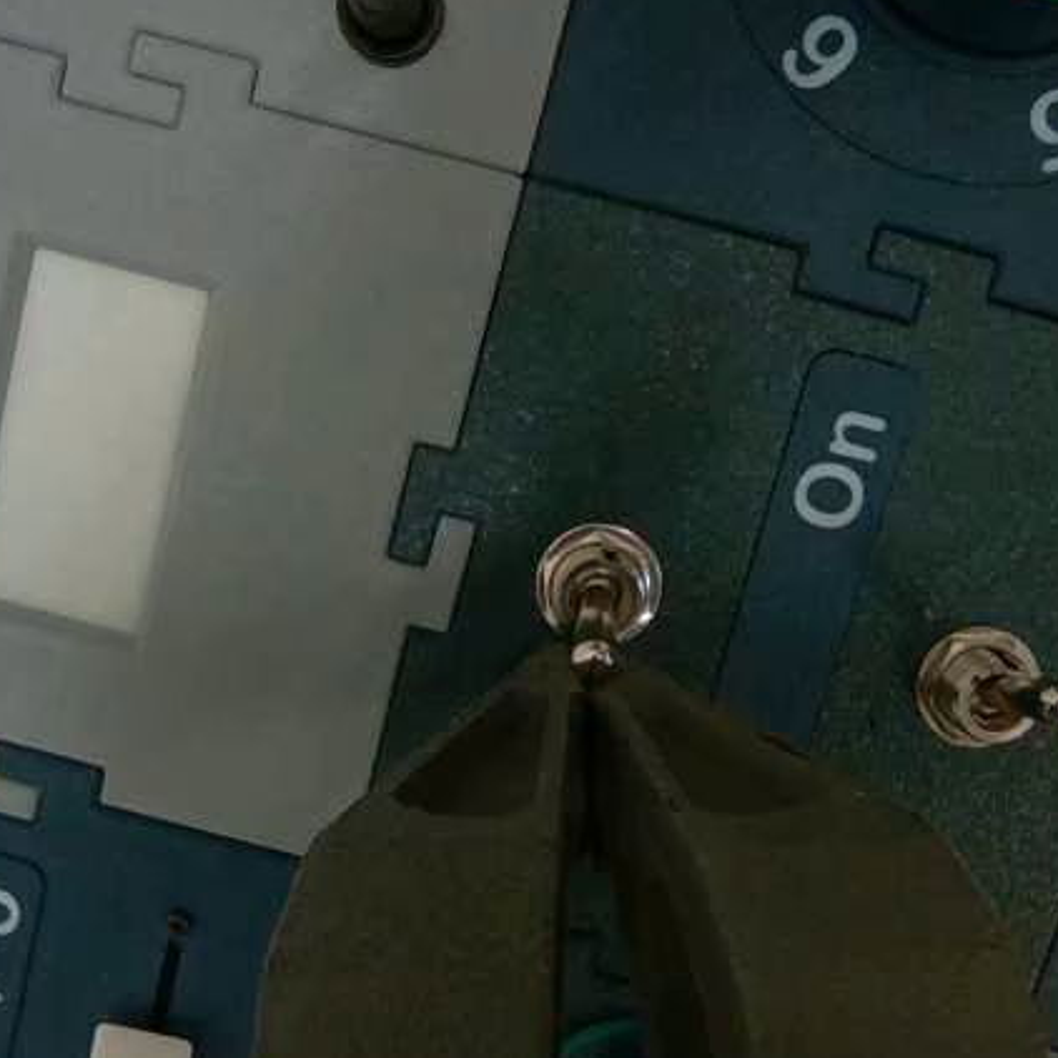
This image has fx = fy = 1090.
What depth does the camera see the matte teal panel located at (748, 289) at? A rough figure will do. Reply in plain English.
About 14 centimetres.
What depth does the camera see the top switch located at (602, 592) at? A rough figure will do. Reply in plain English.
About 15 centimetres.
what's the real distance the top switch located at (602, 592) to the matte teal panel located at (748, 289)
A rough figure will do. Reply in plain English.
Around 4 centimetres, point to point.
